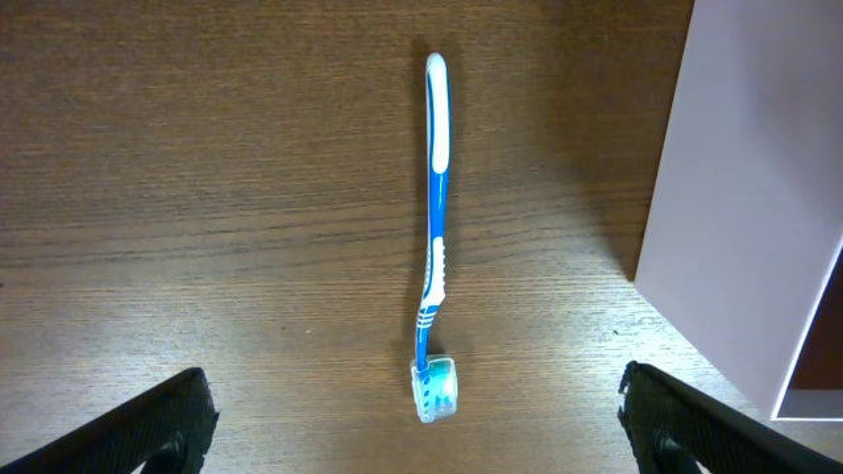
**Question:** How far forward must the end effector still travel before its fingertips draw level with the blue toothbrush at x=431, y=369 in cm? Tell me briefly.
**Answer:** Close to 10.7 centimetres.

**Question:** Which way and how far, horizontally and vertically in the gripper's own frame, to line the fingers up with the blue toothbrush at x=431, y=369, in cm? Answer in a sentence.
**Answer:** Shift 0.5 centimetres to the right and 9.5 centimetres down.

